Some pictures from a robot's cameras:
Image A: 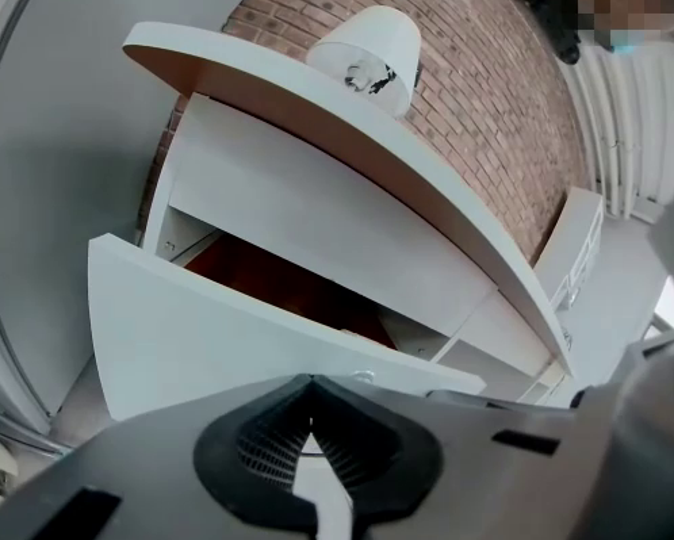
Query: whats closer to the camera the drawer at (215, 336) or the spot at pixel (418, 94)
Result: the drawer at (215, 336)
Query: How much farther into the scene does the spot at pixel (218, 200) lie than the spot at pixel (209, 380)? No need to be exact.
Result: approximately 1 inch
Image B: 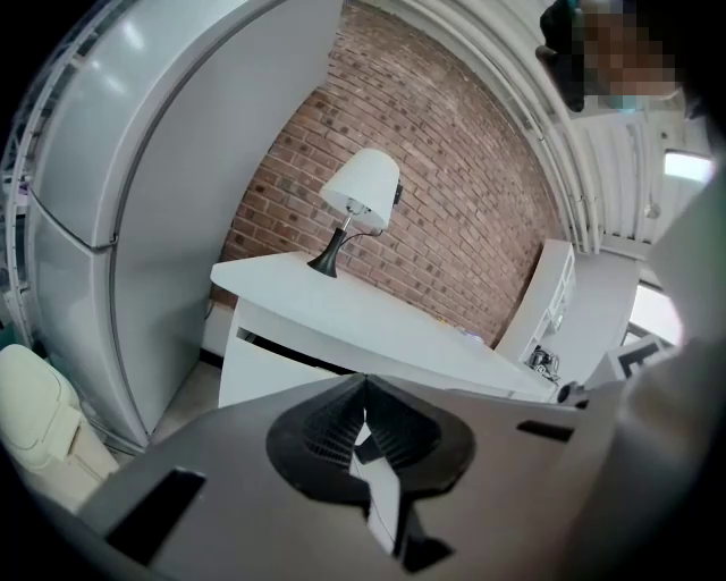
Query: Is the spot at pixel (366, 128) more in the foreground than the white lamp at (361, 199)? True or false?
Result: false
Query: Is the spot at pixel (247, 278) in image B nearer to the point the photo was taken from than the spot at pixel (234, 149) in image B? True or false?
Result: true
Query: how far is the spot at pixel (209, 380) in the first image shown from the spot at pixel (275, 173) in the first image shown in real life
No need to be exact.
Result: approximately 5 inches
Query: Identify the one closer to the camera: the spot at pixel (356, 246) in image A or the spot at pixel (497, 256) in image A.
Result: the spot at pixel (497, 256) in image A
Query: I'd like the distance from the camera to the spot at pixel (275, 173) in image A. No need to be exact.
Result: approximately 5 inches
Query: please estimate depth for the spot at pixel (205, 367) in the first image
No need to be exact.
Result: approximately 4 inches
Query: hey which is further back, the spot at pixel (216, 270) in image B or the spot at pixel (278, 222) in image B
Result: the spot at pixel (278, 222) in image B
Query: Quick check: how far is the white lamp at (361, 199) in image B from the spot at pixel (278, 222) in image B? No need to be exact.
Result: approximately 19 inches
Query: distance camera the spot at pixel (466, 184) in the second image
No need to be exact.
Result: approximately 35 inches
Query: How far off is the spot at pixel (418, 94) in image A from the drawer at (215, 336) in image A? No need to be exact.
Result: approximately 38 inches
